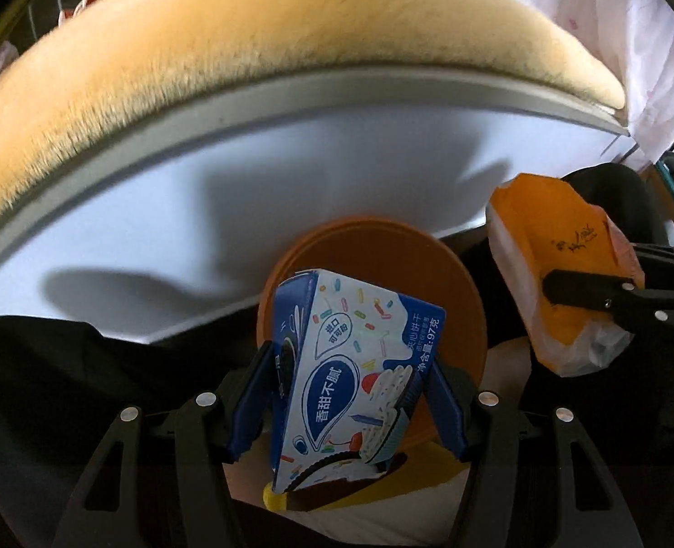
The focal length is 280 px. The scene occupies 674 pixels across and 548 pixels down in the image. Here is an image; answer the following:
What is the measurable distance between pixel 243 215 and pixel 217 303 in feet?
0.64

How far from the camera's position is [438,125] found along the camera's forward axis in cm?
21.0

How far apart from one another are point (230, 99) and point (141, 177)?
3.28 inches

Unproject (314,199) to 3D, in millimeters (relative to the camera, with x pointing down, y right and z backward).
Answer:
(-69, -21, -254)

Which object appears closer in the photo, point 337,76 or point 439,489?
point 337,76

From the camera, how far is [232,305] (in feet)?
1.32

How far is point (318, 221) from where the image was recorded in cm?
29.4

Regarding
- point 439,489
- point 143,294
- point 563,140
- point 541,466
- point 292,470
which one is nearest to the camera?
point 541,466

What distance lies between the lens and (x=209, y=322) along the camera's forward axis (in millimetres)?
396

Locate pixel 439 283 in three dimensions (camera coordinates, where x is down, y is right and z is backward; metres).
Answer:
(0.012, 0.122, -0.320)

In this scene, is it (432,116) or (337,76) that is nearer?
(337,76)

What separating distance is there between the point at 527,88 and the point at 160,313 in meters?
0.47

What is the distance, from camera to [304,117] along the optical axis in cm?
15.8

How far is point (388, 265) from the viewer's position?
0.35 meters

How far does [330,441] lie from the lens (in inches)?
3.22

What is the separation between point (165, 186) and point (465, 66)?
0.681 ft

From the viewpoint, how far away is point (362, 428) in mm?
83

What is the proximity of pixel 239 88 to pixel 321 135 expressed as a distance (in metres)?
0.09

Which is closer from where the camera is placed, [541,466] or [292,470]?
[541,466]

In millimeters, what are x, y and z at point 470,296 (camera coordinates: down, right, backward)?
(24, 146, -280)

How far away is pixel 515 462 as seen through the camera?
45 mm

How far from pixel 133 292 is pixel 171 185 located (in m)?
0.16

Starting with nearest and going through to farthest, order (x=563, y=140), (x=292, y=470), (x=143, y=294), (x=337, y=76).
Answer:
(x=292, y=470), (x=337, y=76), (x=143, y=294), (x=563, y=140)
